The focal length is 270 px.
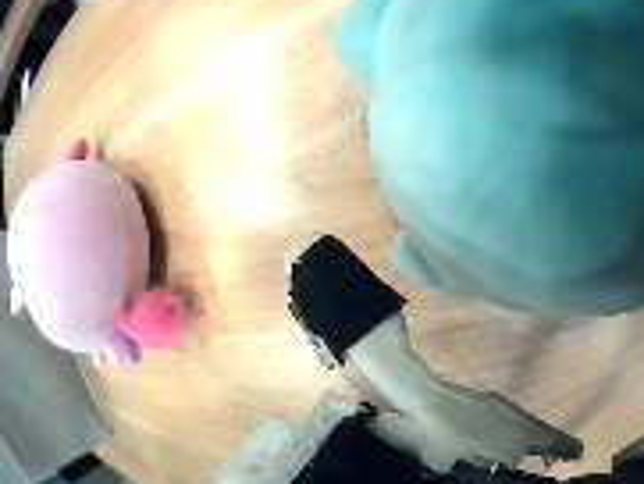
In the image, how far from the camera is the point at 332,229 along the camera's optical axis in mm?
126

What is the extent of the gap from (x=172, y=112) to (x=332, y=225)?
13.0 cm

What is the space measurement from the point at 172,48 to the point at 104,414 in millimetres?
462

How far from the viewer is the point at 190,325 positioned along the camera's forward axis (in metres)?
0.17

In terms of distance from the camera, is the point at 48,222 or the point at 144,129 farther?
the point at 144,129

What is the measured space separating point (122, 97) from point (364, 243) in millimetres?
218

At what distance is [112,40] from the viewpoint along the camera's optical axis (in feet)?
0.52

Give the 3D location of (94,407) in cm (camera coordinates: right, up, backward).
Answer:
(-30.1, -25.1, -26.0)

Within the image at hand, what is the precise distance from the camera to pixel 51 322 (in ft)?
0.33

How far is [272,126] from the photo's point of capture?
12.6 cm

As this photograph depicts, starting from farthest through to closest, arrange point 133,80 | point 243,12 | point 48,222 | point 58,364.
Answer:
1. point 58,364
2. point 133,80
3. point 243,12
4. point 48,222

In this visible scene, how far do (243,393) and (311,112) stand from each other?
0.18 m

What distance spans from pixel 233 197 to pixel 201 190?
25 mm

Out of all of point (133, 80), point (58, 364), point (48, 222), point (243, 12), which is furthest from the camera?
point (58, 364)

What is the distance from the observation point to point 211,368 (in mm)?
171

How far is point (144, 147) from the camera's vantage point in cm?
15.9

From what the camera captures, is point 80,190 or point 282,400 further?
point 282,400

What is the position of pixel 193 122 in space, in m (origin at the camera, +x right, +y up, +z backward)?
(-0.078, 0.072, -0.141)

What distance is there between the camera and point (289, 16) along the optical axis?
110 mm

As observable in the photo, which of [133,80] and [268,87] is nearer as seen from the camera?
[268,87]

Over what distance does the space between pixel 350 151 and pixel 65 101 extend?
34.7 cm

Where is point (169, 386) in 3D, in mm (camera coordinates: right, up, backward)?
(-125, -130, -196)

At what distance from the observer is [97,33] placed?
164mm
